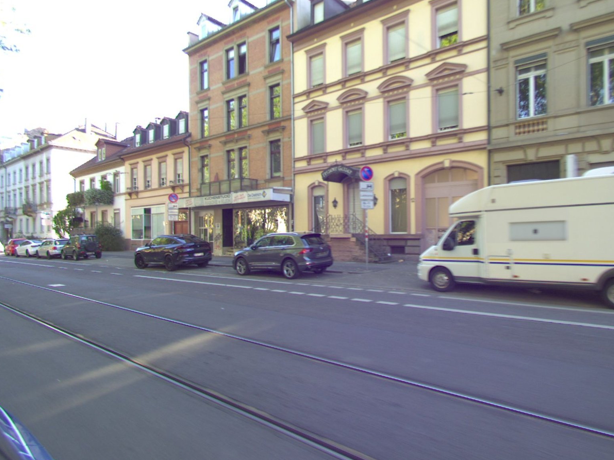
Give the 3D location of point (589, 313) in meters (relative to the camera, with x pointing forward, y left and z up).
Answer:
(7.58, -5.60, -1.62)

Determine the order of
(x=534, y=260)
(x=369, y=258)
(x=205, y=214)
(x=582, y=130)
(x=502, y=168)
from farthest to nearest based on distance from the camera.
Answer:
(x=205, y=214), (x=369, y=258), (x=502, y=168), (x=582, y=130), (x=534, y=260)

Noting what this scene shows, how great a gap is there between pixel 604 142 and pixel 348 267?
10.2 metres

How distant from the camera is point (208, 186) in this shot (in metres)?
26.1

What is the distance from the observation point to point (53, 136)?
52.5 m

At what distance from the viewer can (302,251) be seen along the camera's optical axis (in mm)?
14016

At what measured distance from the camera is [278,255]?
1476 centimetres

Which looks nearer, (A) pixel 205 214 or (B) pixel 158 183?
(A) pixel 205 214

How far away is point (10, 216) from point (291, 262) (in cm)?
6018

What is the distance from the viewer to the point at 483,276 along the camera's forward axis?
970cm

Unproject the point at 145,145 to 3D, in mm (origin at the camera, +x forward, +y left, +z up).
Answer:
(35544, 14016, 7165)

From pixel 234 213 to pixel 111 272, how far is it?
8626 millimetres

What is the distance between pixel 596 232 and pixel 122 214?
121 feet

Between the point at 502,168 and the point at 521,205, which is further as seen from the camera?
the point at 502,168

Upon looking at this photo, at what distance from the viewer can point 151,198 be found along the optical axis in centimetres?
3347

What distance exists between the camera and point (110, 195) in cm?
3813

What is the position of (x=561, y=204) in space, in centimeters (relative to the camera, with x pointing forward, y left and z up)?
(842, -560, 54)

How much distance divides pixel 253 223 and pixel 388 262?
14094 millimetres

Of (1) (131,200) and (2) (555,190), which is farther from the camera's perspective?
(1) (131,200)

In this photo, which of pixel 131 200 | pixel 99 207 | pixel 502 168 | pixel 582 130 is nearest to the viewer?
pixel 582 130

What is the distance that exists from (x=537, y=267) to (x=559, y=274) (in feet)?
1.51

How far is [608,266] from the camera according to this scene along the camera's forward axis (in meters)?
7.88

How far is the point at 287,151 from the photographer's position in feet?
76.3
